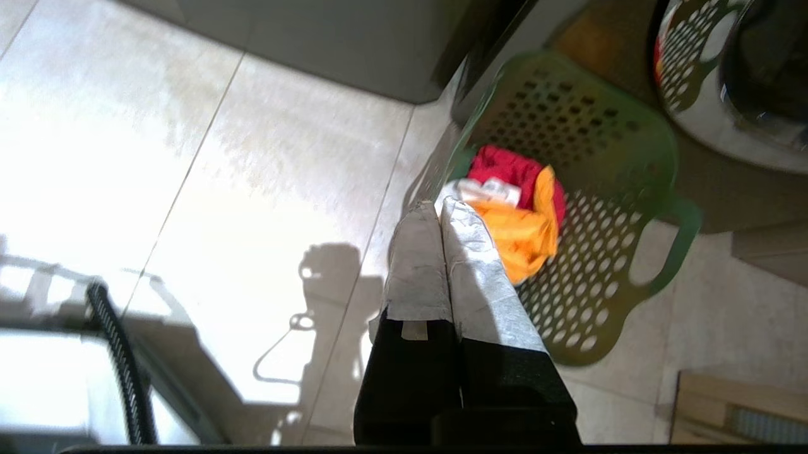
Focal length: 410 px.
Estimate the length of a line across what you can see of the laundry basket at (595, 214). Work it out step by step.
True span: about 35.9 cm
Edges: (507, 61), (644, 300)
Span in pixels = sqrt((644 - 507)^2 + (300 - 61)^2) = 275 px
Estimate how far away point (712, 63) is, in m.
0.47
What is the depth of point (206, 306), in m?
0.69
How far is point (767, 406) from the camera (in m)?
0.69
